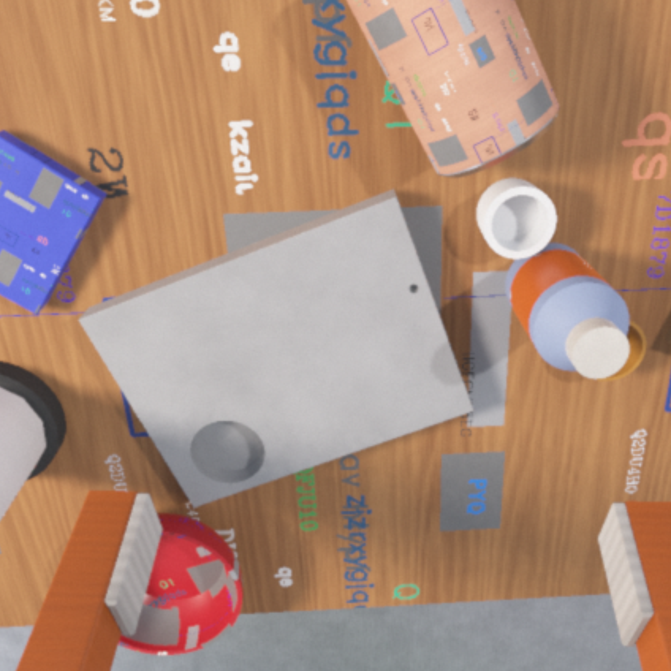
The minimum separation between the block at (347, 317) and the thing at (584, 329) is 4.6 cm.
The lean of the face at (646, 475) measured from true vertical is 90°.
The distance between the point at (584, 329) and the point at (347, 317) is 15.2 cm.
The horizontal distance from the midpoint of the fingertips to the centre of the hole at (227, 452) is 21.6 cm.
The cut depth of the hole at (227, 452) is 1.6 cm.
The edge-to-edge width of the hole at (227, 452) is 5.1 cm.
